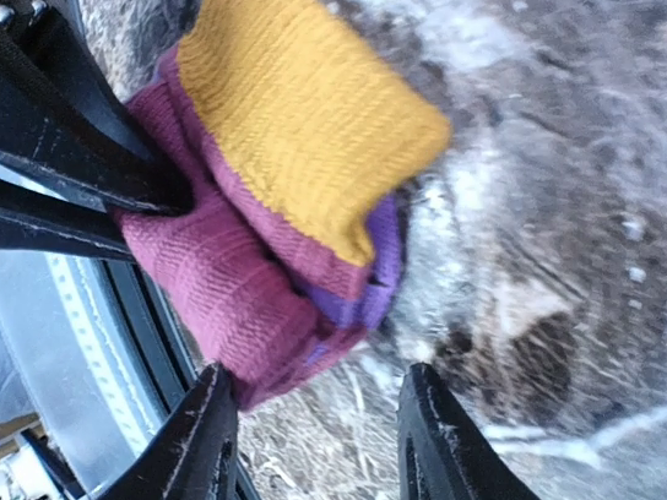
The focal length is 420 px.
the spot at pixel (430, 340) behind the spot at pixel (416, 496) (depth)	1 inch.
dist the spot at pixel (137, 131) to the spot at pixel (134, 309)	4 inches.
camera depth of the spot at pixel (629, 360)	3 inches.
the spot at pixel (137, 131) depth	4 inches.
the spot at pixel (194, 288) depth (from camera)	3 inches.
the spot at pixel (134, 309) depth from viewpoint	7 inches.
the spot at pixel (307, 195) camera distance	3 inches.
